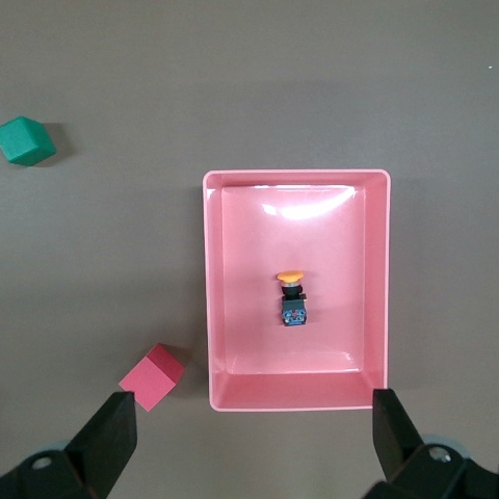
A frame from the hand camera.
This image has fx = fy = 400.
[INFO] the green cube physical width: 0.069 m
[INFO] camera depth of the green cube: 0.553 m
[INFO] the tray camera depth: 0.627 m
